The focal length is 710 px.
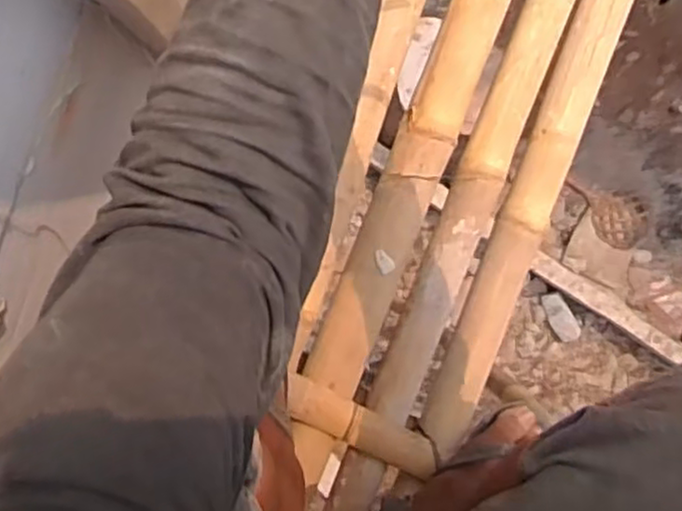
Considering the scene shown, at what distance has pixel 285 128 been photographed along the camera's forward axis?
0.30 m

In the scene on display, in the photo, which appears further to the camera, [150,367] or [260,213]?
[260,213]

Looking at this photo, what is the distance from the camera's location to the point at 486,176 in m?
0.73

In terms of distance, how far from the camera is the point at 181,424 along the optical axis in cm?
23.4

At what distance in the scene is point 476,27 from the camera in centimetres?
70.6

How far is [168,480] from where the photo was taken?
22.2 centimetres

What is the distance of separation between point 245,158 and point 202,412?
11.0 cm

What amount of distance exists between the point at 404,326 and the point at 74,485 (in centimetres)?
56.7

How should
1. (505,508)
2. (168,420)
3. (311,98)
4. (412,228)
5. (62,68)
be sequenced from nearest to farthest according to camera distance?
(168,420) < (311,98) < (62,68) < (505,508) < (412,228)

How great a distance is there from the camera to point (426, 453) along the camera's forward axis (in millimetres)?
753

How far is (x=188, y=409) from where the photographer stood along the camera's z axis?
0.24m

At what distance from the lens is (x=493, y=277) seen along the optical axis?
29.65 inches

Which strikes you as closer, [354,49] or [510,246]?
[354,49]

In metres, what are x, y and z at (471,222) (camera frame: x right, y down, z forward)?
(0.136, -0.034, 0.739)

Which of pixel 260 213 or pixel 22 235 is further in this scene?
pixel 22 235

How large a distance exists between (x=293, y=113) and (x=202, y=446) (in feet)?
0.46

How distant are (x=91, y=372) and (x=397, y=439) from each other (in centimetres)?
55.6

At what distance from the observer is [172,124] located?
11.54 inches

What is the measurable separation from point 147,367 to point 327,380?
51.5cm

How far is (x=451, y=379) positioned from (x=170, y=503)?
0.58m

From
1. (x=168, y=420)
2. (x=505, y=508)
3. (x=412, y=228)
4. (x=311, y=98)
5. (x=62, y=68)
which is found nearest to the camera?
(x=168, y=420)

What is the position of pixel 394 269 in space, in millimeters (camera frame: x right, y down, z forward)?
(55, 14, 738)

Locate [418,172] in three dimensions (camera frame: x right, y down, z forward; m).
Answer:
(0.078, -0.084, 0.720)
